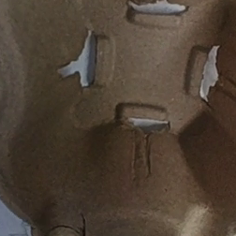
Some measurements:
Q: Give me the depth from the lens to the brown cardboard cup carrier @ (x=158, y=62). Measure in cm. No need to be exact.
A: 12 cm
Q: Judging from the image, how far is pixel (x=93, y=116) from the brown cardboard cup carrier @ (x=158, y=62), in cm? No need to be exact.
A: 3 cm
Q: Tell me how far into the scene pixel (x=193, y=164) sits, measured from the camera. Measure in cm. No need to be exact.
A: 12 cm
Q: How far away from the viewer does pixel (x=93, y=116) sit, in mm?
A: 125 mm
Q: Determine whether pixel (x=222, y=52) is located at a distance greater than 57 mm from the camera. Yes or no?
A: yes
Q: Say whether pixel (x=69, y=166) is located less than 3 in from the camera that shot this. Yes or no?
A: no
